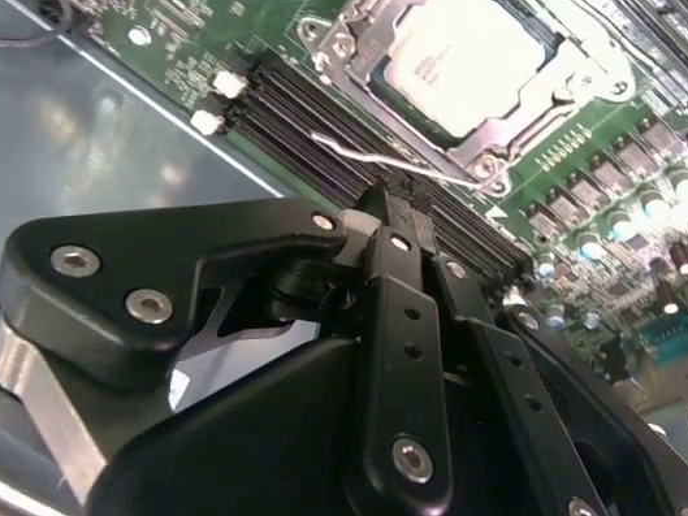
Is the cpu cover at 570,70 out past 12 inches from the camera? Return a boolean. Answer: false
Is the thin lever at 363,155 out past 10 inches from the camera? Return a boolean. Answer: false
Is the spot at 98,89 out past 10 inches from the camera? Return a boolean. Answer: false
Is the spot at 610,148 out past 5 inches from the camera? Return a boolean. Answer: true
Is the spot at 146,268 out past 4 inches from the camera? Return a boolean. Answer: false
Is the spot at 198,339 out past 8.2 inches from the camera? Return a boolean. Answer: false
